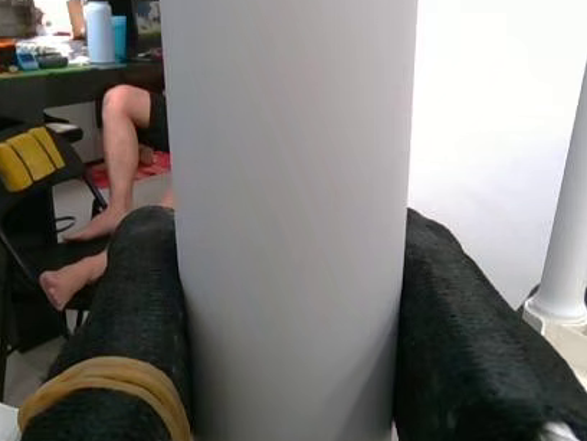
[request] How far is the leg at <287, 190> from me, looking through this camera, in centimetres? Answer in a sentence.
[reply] In this image, the depth of the leg at <287, 190> is roughly 6.3 centimetres.
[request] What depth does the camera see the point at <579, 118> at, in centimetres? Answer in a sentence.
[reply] The point at <579, 118> has a depth from the camera of 52.6 centimetres.
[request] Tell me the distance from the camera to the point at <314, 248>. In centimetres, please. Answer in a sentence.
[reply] The photo places the point at <314, 248> at a depth of 6.5 centimetres.
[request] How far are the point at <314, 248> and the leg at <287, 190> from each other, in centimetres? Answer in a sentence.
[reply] Going straight from the point at <314, 248> to the leg at <287, 190> covers 0.7 centimetres.
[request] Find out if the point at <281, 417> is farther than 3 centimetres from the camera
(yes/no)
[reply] yes
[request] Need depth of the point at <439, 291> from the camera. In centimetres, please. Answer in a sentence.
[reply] From the viewpoint of this photo, the point at <439, 291> is 7.4 centimetres away.
